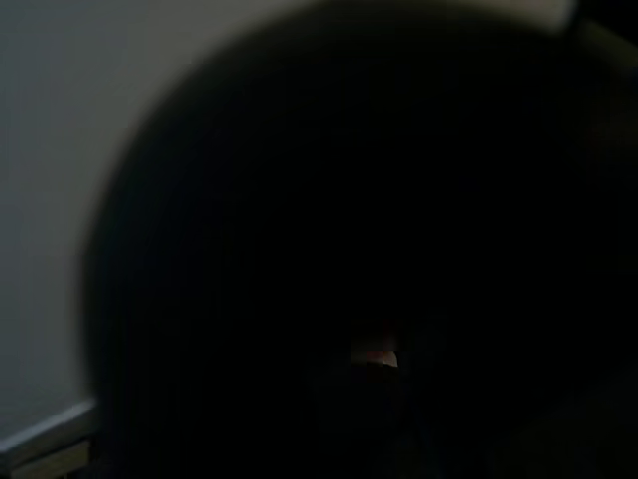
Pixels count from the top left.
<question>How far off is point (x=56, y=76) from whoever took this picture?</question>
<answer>approx. 27.7 centimeters</answer>
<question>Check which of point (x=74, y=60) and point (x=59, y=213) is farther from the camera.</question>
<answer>point (x=59, y=213)</answer>
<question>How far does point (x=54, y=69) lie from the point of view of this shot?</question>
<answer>approx. 27.4 centimeters</answer>
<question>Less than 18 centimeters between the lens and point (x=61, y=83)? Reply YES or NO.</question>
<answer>NO</answer>
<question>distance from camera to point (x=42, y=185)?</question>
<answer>approx. 32.3 centimeters</answer>
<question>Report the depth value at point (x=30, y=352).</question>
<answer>approx. 43.0 centimeters</answer>
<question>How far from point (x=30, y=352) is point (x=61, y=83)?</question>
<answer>approx. 30.4 centimeters</answer>
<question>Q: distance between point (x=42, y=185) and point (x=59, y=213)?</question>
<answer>approx. 3.1 centimeters</answer>
